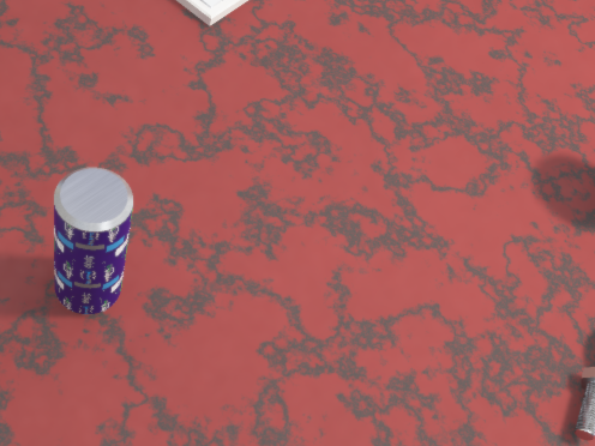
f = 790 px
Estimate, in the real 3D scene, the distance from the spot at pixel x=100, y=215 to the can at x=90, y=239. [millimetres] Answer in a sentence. The estimated distance from the can at x=90, y=239 to the spot at pixel x=100, y=215 is 18 millimetres.
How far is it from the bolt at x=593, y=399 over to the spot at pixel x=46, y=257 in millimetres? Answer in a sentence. The Euclidean distance from the bolt at x=593, y=399 to the spot at pixel x=46, y=257 measures 476 millimetres.
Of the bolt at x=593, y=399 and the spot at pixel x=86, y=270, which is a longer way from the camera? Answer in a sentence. Comparing the spot at pixel x=86, y=270 and the bolt at x=593, y=399, the more distant object is the bolt at x=593, y=399.
